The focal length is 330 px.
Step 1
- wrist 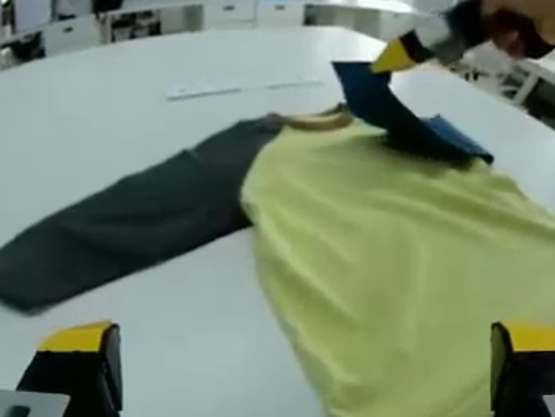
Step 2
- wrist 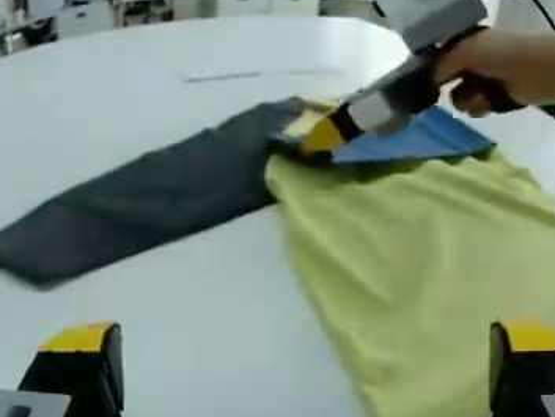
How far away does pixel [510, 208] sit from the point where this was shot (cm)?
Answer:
29.4
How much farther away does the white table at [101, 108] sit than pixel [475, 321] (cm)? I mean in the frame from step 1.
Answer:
27.8
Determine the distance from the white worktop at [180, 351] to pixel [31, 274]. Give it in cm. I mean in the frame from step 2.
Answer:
13.9
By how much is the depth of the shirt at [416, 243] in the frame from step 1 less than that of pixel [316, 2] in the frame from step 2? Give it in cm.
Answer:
193.8
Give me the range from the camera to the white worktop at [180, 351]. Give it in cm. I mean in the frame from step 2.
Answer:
18.7
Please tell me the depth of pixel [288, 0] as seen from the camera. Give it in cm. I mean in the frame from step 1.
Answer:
216.7
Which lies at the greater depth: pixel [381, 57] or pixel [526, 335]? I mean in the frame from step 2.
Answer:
pixel [381, 57]
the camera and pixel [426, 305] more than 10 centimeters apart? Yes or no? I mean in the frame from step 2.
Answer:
Yes
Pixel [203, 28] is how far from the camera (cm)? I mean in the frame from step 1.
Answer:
208.7
